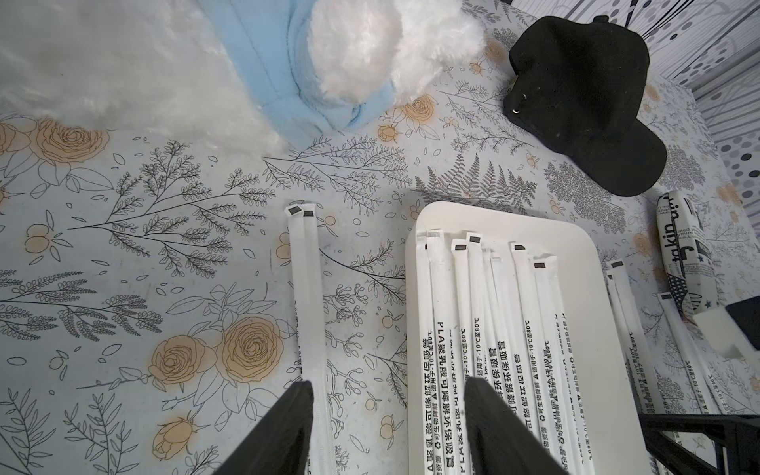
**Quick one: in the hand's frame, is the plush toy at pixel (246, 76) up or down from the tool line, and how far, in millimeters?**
96mm up.

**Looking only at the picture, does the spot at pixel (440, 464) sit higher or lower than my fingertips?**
Lower.

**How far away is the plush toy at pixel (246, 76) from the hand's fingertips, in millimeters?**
161mm.

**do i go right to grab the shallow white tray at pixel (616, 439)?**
Yes.

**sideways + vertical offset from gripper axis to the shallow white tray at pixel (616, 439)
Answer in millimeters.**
189mm to the right, 147mm down.

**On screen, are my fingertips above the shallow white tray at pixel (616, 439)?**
Yes.

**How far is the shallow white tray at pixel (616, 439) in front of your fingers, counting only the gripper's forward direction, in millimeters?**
63mm.

